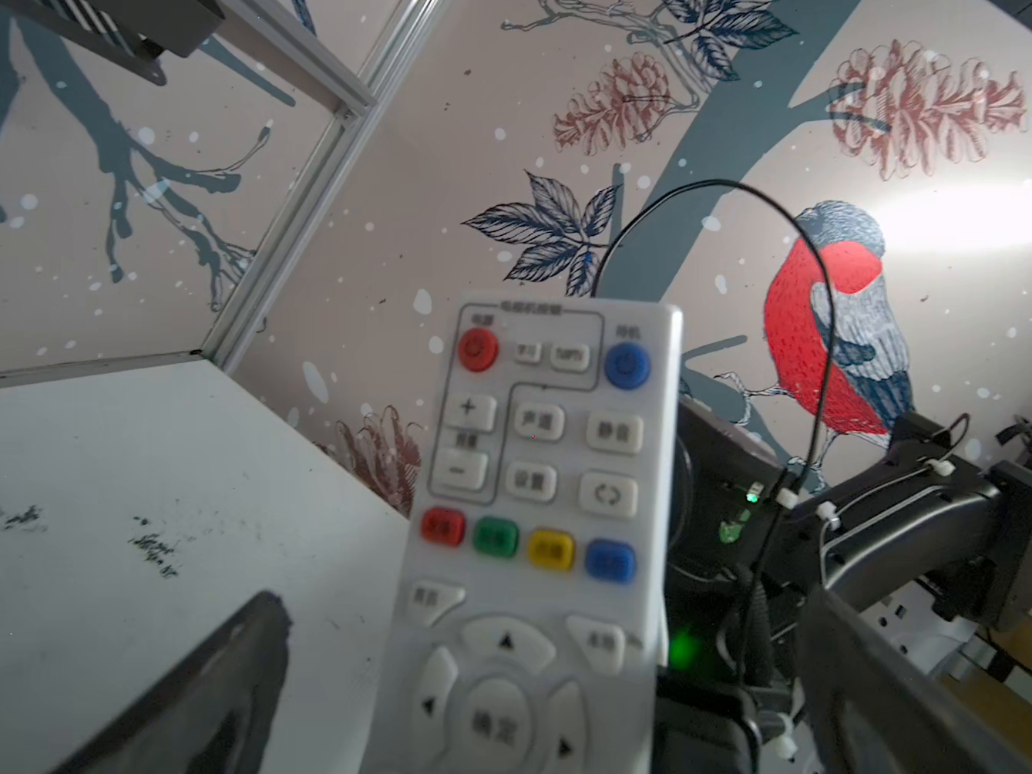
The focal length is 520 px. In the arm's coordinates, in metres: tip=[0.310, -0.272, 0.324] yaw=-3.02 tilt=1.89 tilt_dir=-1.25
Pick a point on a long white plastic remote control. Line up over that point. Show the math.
Long white plastic remote control: at (523, 638)
Going straight down, the gripper lands at: (534, 615)
Offset right in the image ≈ -0.002 m
Offset up in the image ≈ -0.005 m
Image right, in the arm's axes = (cos(yaw), sin(yaw)) = (cos(-3.02), sin(-3.02)) = (-0.993, -0.121)
Image up, in the arm's axes = (-sin(yaw), cos(yaw)) = (0.121, -0.993)
Move = offset right · image right + offset up · image up = -0.002 · (-0.993, -0.121) + (-0.005) · (0.121, -0.993) = (0.001, 0.005) m
Goal = tip + move = (0.310, -0.272) + (0.001, 0.005) = (0.311, -0.267) m
Distance to move = √(0.001² + 0.005²) = 0.005 m
Lined up to begin with (within 0.02 m)? 0.005 < 0.02, so yes
